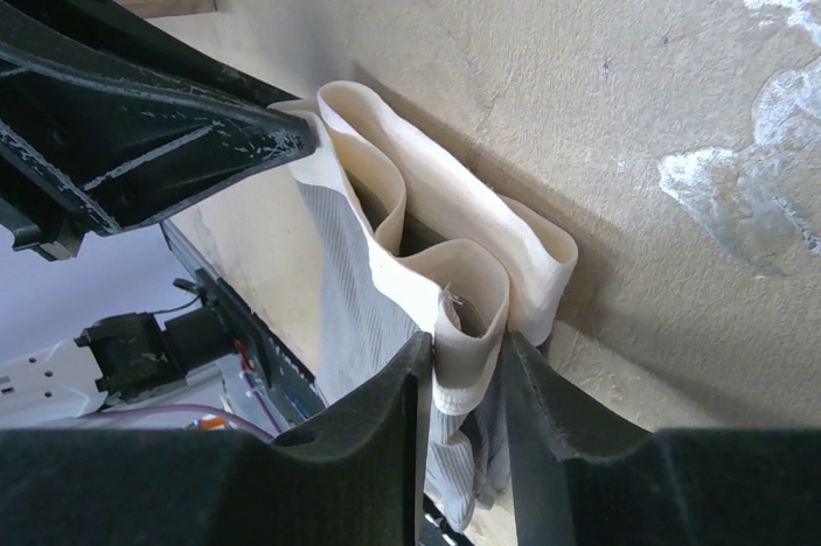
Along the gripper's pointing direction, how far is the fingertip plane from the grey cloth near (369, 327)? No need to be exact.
About 0.06 m, forward only.
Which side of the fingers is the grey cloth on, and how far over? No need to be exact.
0.05 m to the left, approximately.
